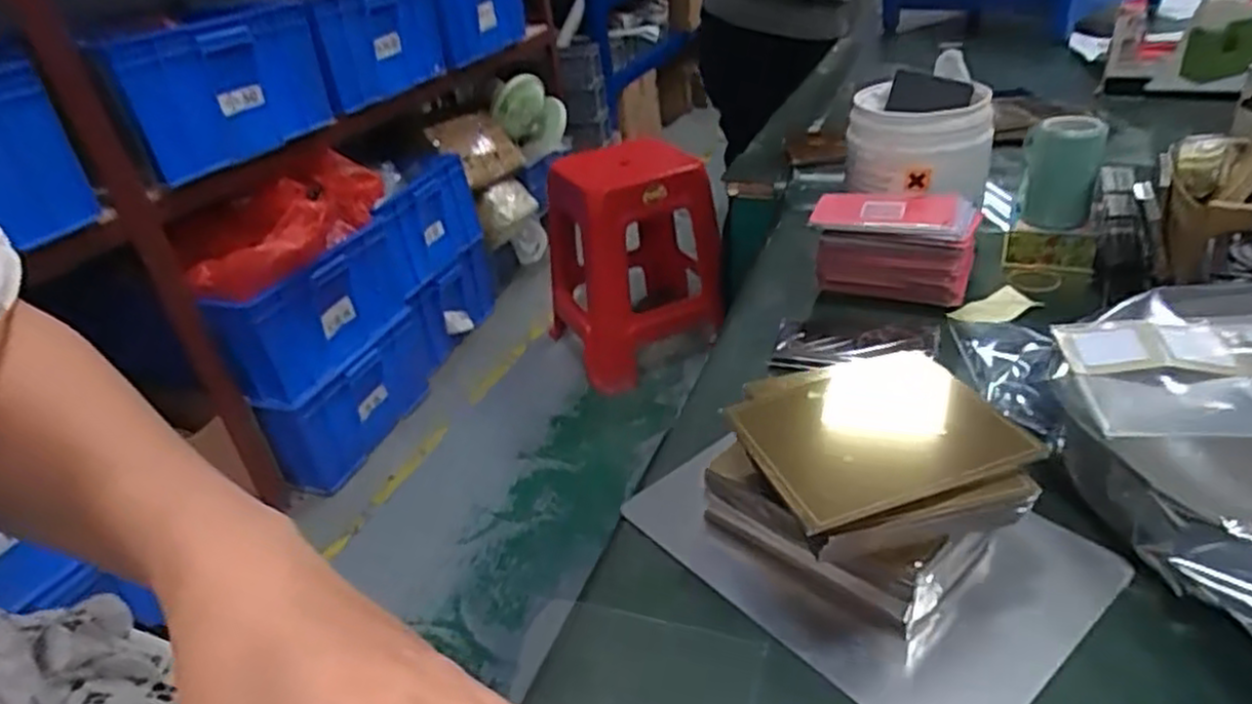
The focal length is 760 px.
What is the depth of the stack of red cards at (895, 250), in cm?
50.1
